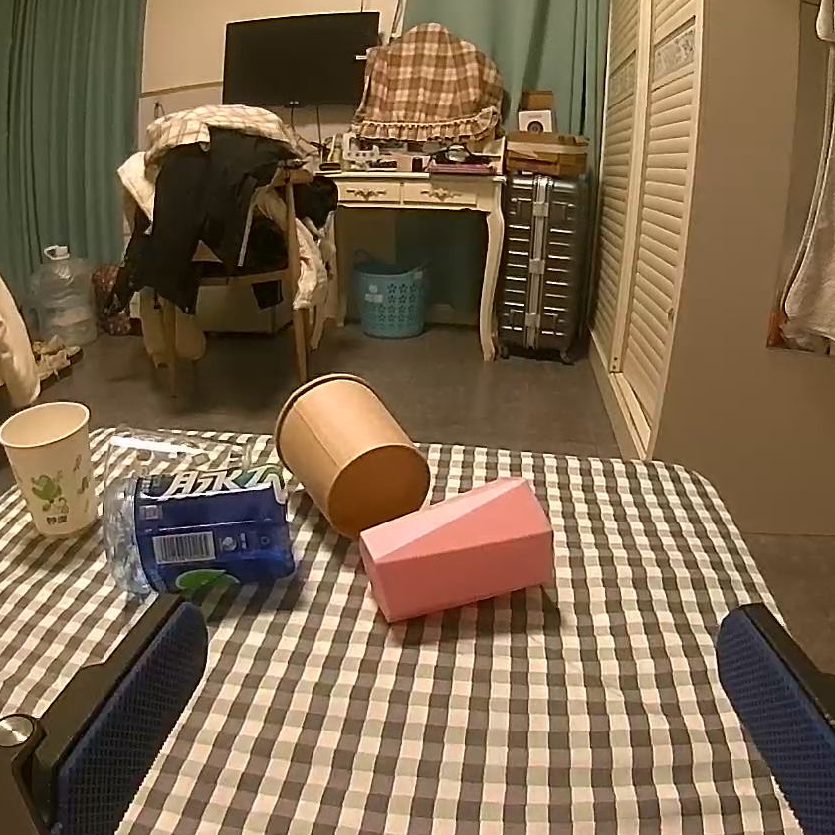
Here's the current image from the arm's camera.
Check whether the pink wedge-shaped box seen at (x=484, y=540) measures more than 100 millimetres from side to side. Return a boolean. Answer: false
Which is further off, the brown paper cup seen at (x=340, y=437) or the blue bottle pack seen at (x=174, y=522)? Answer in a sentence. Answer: Of the brown paper cup seen at (x=340, y=437) and the blue bottle pack seen at (x=174, y=522), the camera is farther from the brown paper cup.
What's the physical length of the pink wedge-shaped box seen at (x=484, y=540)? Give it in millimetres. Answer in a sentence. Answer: Along its longest axis, the pink wedge-shaped box seen at (x=484, y=540) measures 100 millimetres.
